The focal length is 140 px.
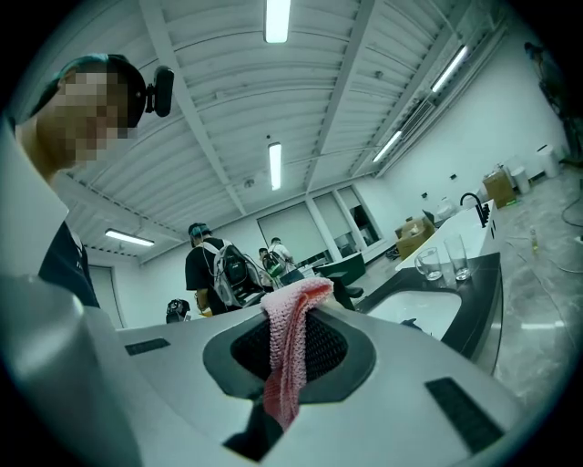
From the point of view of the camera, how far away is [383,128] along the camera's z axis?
8.128 feet

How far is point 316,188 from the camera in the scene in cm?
398.7

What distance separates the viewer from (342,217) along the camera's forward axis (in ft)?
13.577

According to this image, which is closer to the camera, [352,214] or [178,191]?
[178,191]

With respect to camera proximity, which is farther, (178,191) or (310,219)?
(310,219)

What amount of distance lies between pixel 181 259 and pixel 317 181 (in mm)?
4558

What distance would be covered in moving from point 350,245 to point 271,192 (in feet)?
9.062

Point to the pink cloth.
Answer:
(290, 351)

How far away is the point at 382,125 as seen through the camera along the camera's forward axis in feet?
8.029

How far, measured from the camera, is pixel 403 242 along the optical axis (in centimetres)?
230.0

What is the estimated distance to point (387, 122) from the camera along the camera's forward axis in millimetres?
2296

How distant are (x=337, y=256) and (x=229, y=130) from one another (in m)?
3.795

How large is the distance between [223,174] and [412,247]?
363.7 cm

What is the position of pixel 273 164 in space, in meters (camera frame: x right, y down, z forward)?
(-0.309, -1.130, 2.145)

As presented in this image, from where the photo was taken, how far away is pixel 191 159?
1633 mm

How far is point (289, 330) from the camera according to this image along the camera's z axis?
0.073m

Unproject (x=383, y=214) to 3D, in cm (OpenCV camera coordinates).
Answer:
(294.6, -57.5, 398.0)
